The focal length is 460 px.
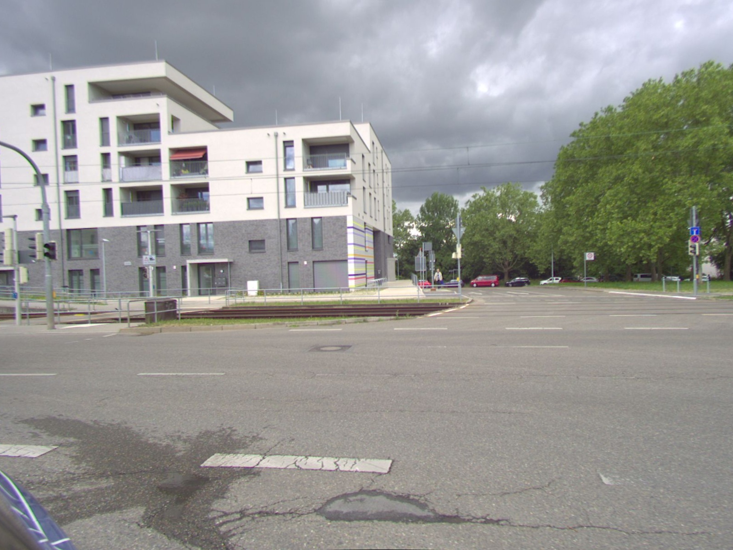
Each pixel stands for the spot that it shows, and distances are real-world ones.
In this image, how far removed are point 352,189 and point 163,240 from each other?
1946cm

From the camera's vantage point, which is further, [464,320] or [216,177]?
[216,177]

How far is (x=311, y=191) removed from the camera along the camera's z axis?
127 ft

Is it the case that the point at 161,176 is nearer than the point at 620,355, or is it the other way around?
the point at 620,355

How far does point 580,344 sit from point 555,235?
47.3m

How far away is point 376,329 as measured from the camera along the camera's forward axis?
476 inches

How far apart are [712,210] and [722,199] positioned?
218 inches

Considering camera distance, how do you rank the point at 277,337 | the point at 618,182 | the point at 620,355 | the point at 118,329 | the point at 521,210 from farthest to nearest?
the point at 521,210 → the point at 618,182 → the point at 118,329 → the point at 277,337 → the point at 620,355

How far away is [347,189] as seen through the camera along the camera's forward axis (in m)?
38.0

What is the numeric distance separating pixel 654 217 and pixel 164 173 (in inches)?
1540

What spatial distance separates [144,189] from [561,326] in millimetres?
38555

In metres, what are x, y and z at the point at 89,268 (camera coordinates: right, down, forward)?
(-23.16, -0.55, 39.38)

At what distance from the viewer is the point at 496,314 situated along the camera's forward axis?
16513mm

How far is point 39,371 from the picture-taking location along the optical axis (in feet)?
25.4

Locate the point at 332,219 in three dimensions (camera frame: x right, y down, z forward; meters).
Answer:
(-2.59, -4.22, 35.91)

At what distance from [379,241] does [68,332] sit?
1557 inches

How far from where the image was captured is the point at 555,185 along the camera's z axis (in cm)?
5246

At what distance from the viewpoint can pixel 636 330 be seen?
10603 millimetres

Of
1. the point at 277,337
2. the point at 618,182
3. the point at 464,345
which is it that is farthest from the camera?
the point at 618,182

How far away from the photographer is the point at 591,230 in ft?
125

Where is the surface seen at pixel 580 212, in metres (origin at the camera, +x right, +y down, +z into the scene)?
(22.66, -6.38, 47.40)

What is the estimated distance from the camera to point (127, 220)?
38753 millimetres

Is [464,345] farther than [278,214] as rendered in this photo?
No
